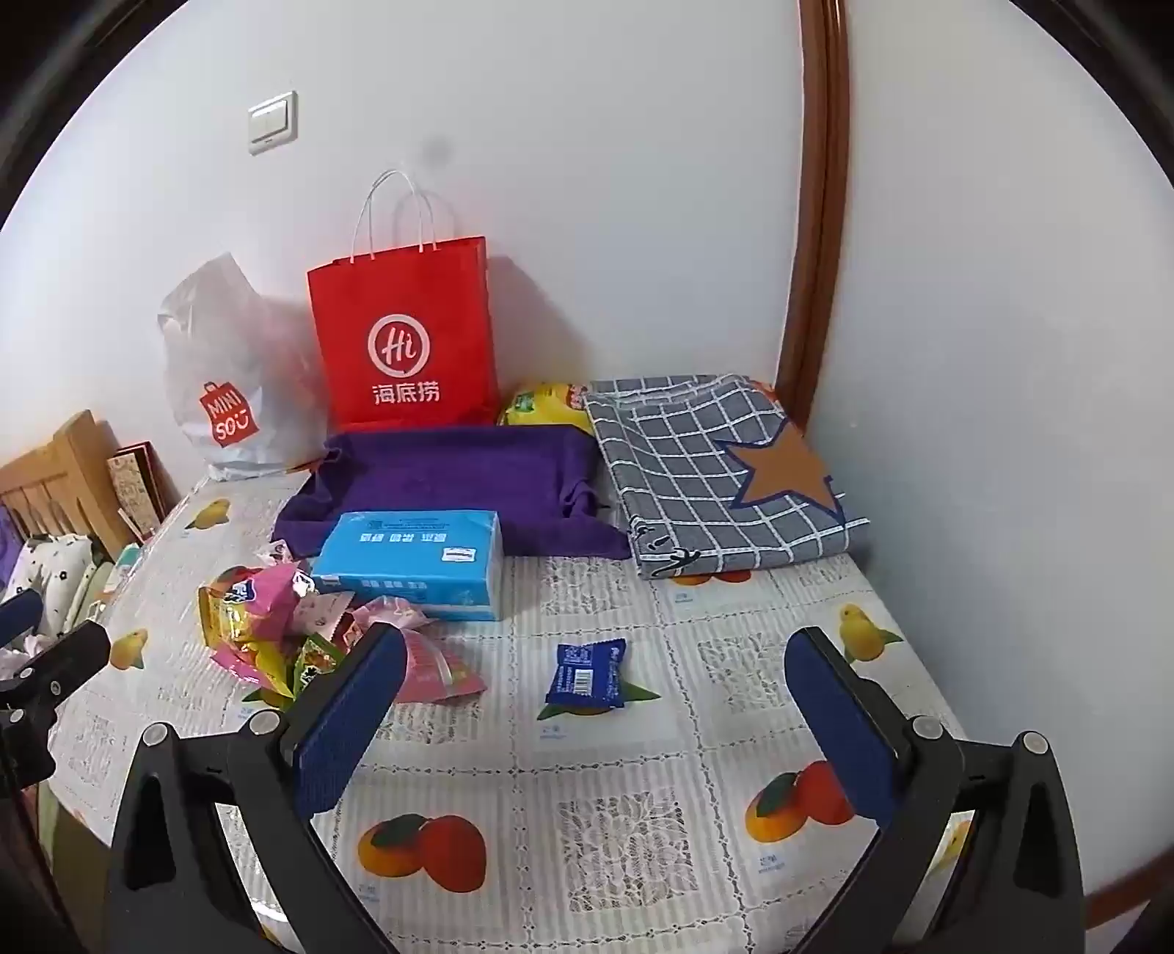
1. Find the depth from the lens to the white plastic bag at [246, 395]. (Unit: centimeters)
45.1 centimeters
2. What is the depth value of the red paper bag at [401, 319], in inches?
18.8 inches
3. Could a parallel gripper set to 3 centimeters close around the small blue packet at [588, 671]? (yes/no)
No
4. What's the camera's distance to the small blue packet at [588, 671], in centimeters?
30.2 centimeters
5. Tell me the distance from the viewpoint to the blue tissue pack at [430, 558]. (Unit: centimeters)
33.1 centimeters
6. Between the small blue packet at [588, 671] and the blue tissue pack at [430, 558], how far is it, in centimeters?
14.7 centimeters
